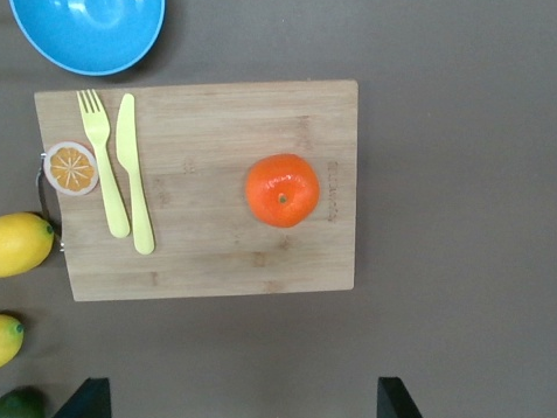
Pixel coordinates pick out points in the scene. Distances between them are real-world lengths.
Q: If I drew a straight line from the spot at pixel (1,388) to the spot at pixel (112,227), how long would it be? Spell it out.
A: Eleven inches
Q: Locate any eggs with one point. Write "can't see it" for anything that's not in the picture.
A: can't see it
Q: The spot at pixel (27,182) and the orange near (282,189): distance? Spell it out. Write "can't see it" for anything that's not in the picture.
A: Eleven inches
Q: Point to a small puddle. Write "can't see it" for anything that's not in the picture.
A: can't see it
